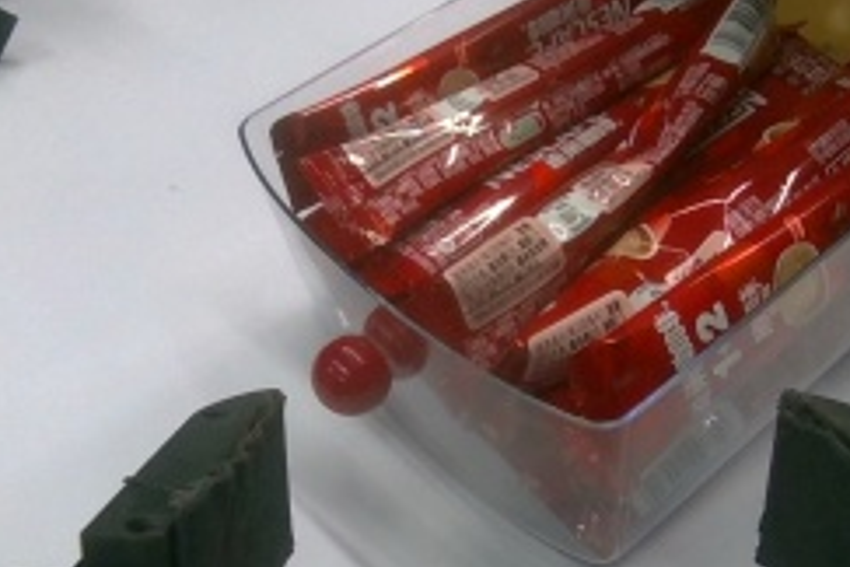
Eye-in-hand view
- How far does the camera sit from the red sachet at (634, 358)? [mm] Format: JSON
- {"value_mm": 130}
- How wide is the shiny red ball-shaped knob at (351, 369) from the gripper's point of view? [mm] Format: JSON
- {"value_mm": 16}
